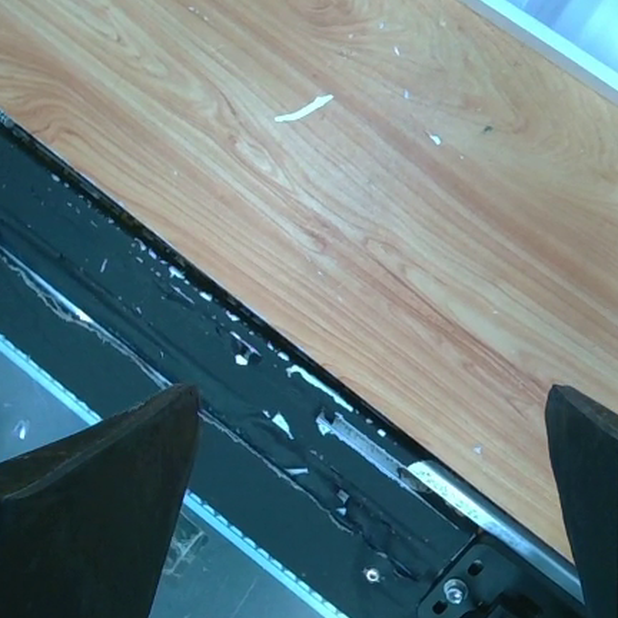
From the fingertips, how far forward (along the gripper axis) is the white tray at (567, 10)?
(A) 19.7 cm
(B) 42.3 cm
A
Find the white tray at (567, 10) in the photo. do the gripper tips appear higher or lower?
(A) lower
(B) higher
A
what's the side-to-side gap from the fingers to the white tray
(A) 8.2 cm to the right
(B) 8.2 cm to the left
A
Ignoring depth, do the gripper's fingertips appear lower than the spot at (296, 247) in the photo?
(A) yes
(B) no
A
